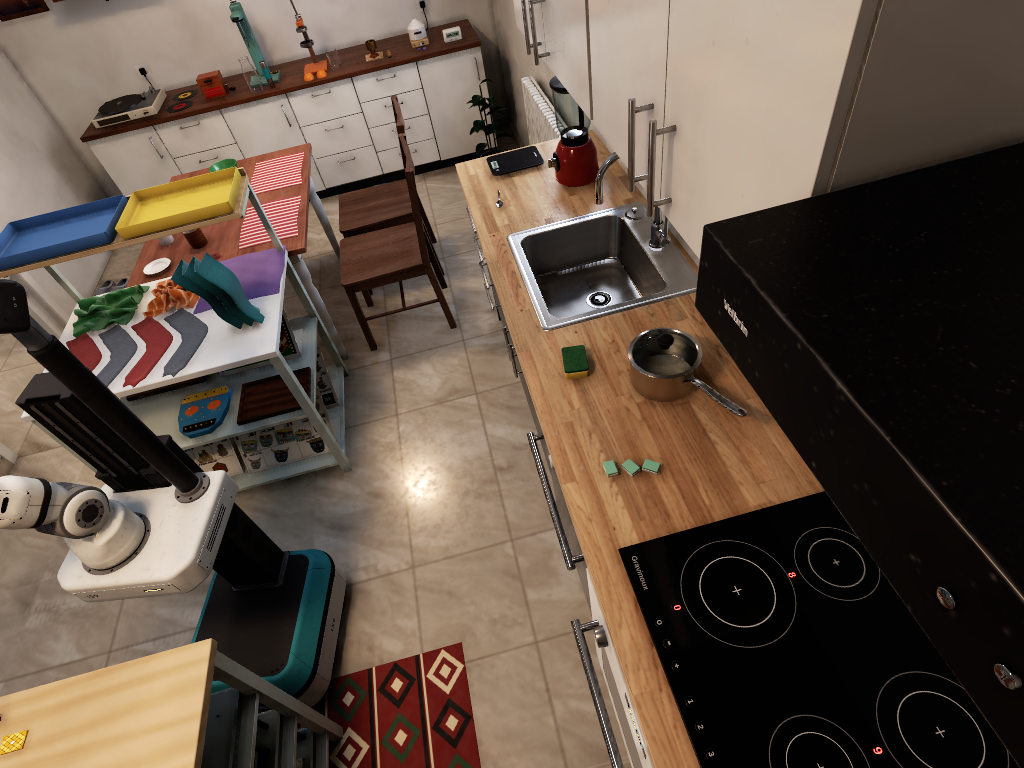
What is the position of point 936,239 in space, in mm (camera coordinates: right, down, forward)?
(397, -135, 537)

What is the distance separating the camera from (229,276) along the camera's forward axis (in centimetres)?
200.1

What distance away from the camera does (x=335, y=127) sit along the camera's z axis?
3.97m

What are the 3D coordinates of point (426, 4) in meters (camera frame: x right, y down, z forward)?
(-0.599, -2.657, 4.014)

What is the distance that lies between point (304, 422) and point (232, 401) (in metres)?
0.30

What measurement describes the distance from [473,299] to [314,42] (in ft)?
7.75

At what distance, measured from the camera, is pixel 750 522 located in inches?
47.25

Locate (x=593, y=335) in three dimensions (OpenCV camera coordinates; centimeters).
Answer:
(23.4, -13.9, 164.8)

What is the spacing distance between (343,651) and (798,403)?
6.598 feet

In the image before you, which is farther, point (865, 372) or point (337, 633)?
point (337, 633)

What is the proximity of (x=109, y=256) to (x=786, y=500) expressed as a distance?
15.866 ft

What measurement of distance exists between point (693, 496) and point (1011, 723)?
35.84 inches

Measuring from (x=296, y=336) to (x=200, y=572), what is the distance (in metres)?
1.44

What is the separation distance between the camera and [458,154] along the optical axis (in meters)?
4.29

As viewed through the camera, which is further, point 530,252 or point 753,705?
point 530,252

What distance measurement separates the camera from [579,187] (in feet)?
7.21

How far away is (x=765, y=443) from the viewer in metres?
1.33

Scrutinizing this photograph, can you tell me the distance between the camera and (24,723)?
4.009 ft

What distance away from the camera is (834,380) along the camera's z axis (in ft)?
1.47

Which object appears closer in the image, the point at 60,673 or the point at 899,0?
the point at 899,0

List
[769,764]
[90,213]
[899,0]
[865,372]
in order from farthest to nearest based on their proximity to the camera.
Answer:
[90,213]
[769,764]
[899,0]
[865,372]

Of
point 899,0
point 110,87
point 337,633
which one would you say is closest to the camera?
point 899,0

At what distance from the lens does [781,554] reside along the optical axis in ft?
3.76
